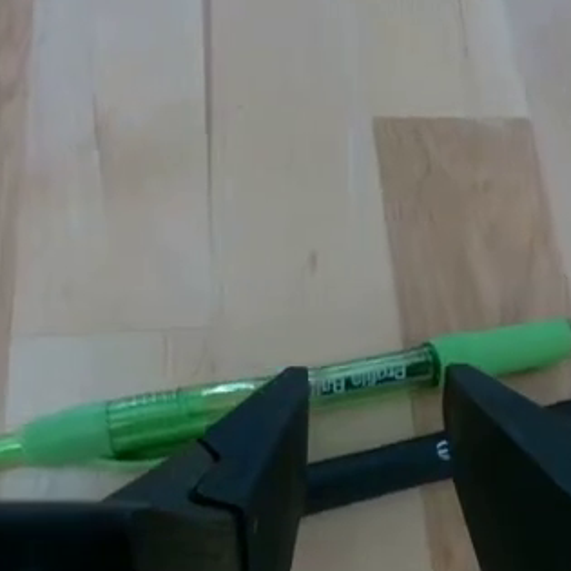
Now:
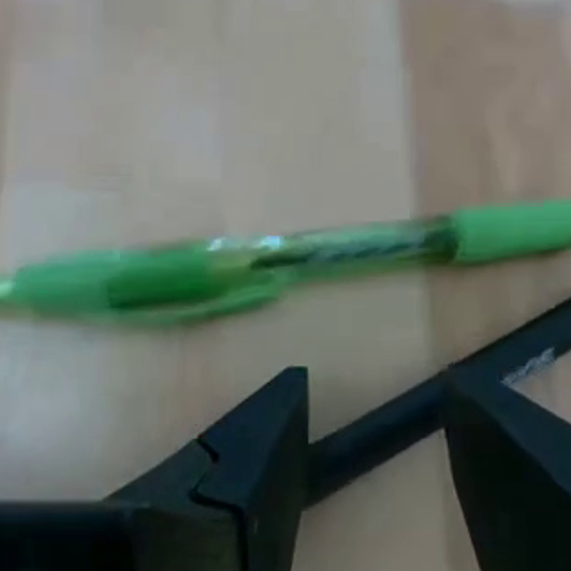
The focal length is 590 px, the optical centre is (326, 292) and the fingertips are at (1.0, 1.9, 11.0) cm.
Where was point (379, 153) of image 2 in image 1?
[363, 286]
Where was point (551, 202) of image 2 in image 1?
[531, 322]
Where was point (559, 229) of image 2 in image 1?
[537, 347]
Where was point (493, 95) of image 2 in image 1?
[469, 218]
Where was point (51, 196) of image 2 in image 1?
[59, 348]
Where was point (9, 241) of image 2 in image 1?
[21, 395]
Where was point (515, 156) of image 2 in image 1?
[495, 279]
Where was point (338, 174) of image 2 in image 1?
[325, 311]
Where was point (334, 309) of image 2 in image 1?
[327, 443]
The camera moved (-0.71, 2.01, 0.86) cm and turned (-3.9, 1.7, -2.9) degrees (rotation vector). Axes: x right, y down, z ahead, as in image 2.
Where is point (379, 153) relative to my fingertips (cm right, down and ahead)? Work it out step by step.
Match in image 1: (363, 286)
Lens distortion: small
With the camera's turn undone = (363, 286) rotated by (3.9, -1.7, 2.9) degrees = (347, 247)
Shift in y = 247 - 153 = 94 px
Pixels from centre = 247 - 292 = -45 px
Depth = (focal length * move down - pixels from centre * move ahead) / shift = (590 * 2.01 - (-45) * 0.86) / 94 = (1185.9 - (-38.7)) / 94 = 1224.6 / 94 = 13.0 cm
Right of the camera = (x - centre x) * depth / focal length = (379 - 326) * 13.0 / 590 = 1.2 cm
Down from the camera = (y - centre y) * depth / focal length = (153 - 292) * 13.0 / 590 = -3.1 cm
Offset = (right, down, depth) - fingertips = (1.2, -3.1, 13.0) - (1.0, 1.9, 11.0) = (0.2, -5.0, 2.0) cm
Would the fingertips close on that exact spot? no
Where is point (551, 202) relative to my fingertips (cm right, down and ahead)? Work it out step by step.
Match in image 1: (531, 322)
Lens distortion: small
With the camera's turn undone = (531, 322) rotated by (3.9, -1.7, 2.9) degrees = (511, 292)
Shift in y = 292 - 202 = 90 px
Pixels from centre = 292 - 292 = 0 px
Depth = (focal length * move down - pixels from centre * move ahead) / shift = (590 * 2.01 - 0 * 0.86) / 90 = (1185.9 - 0) / 90 = 1185.9 / 90 = 13.2 cm
Right of the camera = (x - centre x) * depth / focal length = (551 - 326) * 13.2 / 590 = 5.0 cm
Down from the camera = (y - centre y) * depth / focal length = (202 - 292) * 13.2 / 590 = -2.0 cm
Offset = (right, down, depth) - fingertips = (5.0, -2.0, 13.2) - (1.0, 1.9, 11.0) = (4.0, -3.9, 2.2) cm
Would the fingertips close on that exact spot? no
